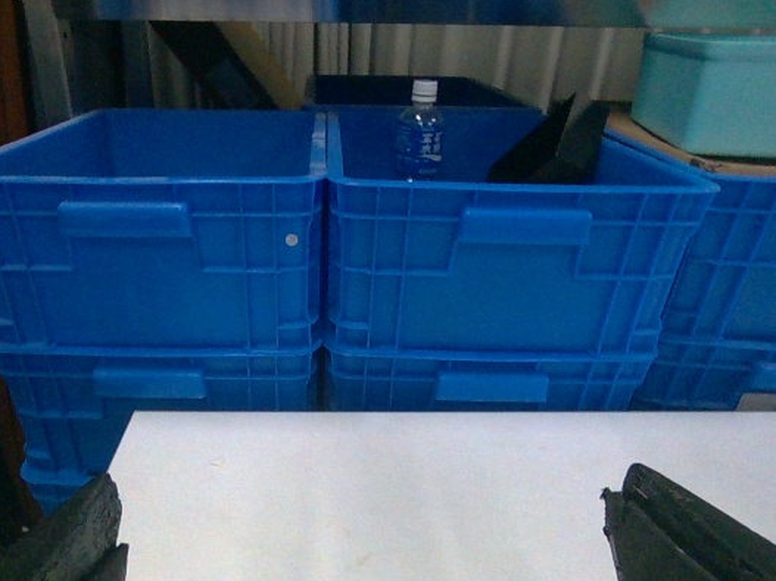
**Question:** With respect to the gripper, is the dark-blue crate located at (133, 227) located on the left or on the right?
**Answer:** left

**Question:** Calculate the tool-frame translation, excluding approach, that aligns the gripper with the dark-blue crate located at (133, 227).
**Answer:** left 15.1 cm, then down 7.5 cm

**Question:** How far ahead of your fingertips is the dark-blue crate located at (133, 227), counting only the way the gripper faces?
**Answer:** 38.1 cm

